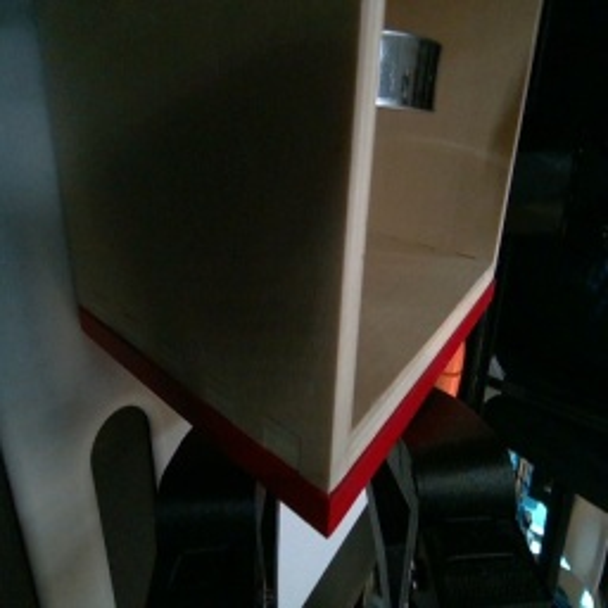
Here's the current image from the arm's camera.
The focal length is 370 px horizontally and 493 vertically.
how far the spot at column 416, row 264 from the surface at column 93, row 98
3.5 in
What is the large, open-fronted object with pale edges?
It is a wooden box or cabinet with an open front.
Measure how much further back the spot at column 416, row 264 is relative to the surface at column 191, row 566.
1.8 in
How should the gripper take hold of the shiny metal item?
Grip it gently around its sides
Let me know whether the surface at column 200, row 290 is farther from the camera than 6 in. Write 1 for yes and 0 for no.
0
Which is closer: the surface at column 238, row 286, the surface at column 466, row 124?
the surface at column 238, row 286
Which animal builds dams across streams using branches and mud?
Beavers build dams across streams using branches and mud.
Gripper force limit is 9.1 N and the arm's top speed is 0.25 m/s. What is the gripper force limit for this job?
9.1 N
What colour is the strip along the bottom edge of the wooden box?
Red
